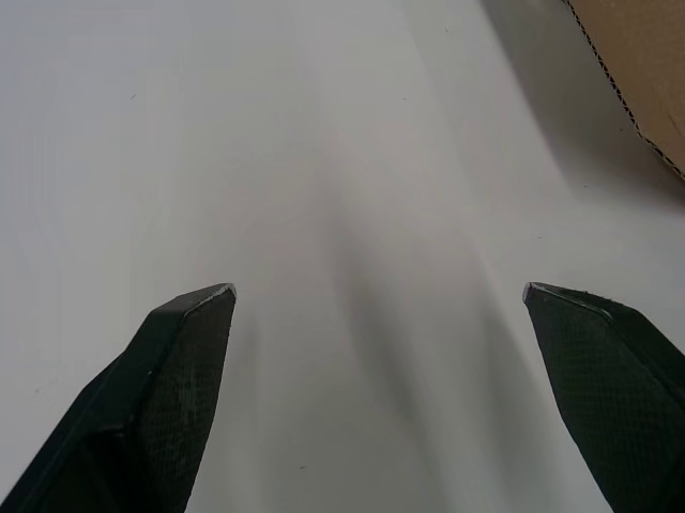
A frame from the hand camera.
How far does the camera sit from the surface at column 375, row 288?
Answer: Approximately 0.141 m.
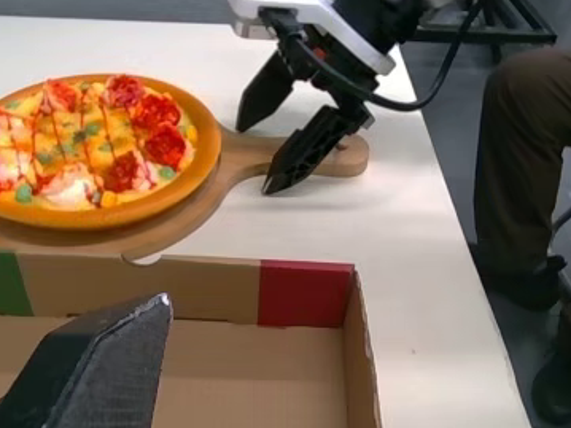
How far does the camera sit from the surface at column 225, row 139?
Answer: Approximately 0.477 m.
